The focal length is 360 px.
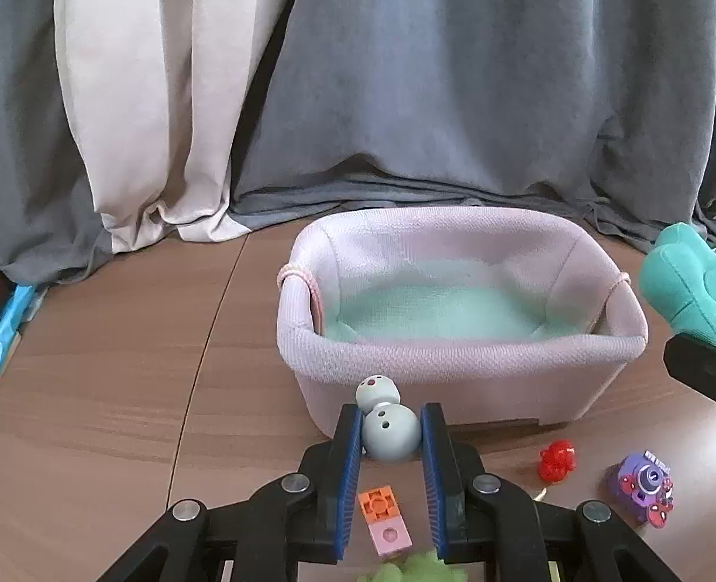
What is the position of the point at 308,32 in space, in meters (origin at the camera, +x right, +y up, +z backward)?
(-0.057, 0.268, -0.302)

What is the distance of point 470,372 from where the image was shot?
16.9 cm

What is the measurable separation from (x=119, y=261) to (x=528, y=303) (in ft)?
1.815

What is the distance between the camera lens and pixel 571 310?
250 millimetres

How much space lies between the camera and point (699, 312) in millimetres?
94

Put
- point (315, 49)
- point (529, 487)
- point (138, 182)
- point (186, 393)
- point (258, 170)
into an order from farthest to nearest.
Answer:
point (258, 170)
point (138, 182)
point (315, 49)
point (186, 393)
point (529, 487)

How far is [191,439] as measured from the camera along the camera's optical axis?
25.6 centimetres

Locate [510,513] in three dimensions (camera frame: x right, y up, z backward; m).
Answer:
(0.030, -0.044, -0.057)

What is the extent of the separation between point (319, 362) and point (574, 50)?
1.435 feet

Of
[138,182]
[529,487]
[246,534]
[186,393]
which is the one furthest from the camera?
[138,182]

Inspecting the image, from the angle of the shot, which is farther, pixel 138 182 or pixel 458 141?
pixel 458 141

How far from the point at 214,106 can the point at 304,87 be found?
0.105m

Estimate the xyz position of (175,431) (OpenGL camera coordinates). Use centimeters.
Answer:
(-15.7, -11.4, -26.1)

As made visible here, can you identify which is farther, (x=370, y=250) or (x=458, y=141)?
(x=458, y=141)

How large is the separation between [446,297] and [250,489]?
0.733 ft

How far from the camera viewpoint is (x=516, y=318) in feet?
0.982

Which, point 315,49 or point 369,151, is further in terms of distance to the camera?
point 369,151

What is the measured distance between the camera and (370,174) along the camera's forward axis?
0.486 metres

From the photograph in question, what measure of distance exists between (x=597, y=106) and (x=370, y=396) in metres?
0.485

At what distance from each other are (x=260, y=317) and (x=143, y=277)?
0.215 m

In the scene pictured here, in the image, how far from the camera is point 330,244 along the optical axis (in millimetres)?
262

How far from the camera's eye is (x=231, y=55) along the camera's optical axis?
316 millimetres

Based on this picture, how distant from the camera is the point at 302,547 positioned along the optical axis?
59 millimetres
